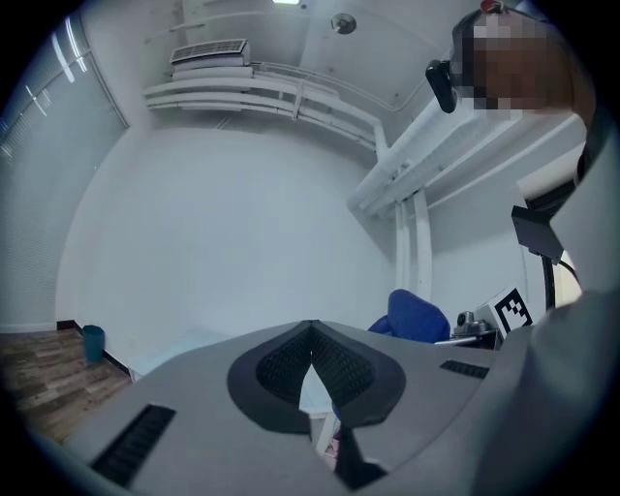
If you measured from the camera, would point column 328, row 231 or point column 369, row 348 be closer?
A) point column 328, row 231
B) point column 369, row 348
B) point column 369, row 348
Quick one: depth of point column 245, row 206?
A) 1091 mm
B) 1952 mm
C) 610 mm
A) 1091 mm
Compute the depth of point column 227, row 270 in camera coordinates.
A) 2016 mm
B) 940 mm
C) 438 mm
B) 940 mm
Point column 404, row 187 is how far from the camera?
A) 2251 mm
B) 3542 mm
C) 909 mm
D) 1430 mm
C) 909 mm
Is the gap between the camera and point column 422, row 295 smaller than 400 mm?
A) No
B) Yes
A) No
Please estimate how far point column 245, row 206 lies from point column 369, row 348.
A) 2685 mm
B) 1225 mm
B) 1225 mm
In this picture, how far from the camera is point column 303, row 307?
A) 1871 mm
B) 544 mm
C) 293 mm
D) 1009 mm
D) 1009 mm
